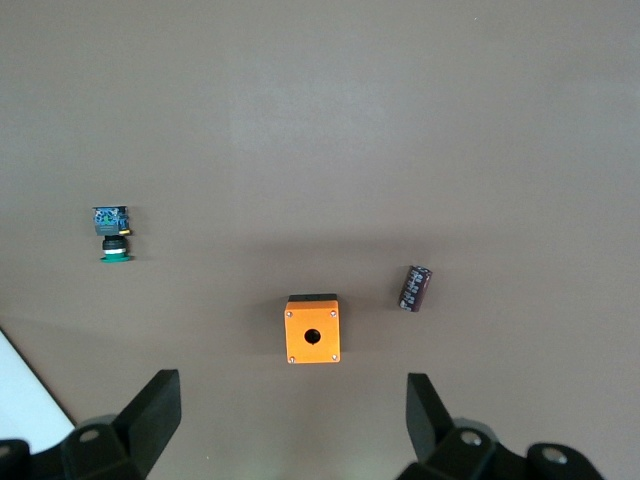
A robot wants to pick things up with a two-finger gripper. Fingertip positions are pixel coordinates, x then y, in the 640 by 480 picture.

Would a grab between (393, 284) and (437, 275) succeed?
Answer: Yes

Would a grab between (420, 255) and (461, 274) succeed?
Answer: No

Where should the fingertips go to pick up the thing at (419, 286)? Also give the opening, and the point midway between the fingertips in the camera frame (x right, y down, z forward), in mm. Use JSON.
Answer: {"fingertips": [[398, 281], [429, 291]], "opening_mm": 47, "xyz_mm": [132, 65, 561]}

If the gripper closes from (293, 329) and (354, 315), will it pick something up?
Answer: No

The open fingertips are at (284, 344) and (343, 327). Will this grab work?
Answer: Yes

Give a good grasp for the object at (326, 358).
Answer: [[282, 327], [345, 325]]

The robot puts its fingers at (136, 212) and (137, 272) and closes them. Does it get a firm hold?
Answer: No

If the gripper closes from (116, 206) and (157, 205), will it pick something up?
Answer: No

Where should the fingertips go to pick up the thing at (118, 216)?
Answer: [[94, 234], [141, 232]]

